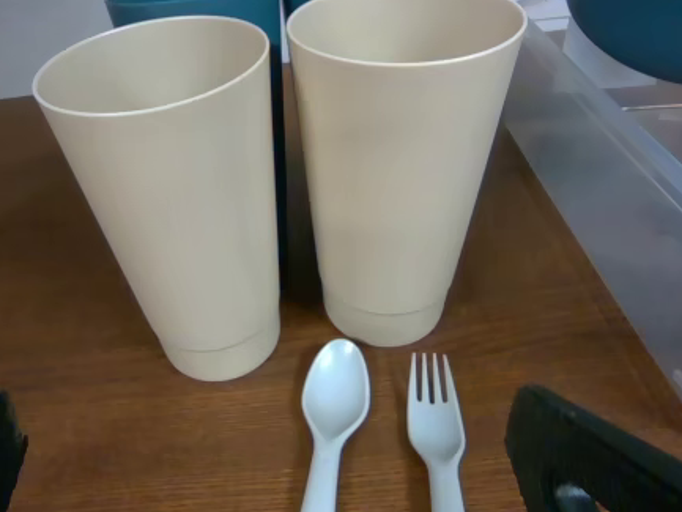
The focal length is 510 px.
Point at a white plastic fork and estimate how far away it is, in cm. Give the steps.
Position in the image: (433, 415)
Opposite edges: (410, 435), (463, 435)
Apparent span = 463 - 410 = 53 px
Real span: about 2.4 cm
Distance = focal length * real span / apparent span = 510 * 2.4 / 53 = 23.1 cm
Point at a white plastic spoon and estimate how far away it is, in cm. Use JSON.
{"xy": [336, 389], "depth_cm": 25.7}
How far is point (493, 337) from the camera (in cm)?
28.1
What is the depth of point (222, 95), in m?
0.169
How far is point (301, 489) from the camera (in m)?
0.229
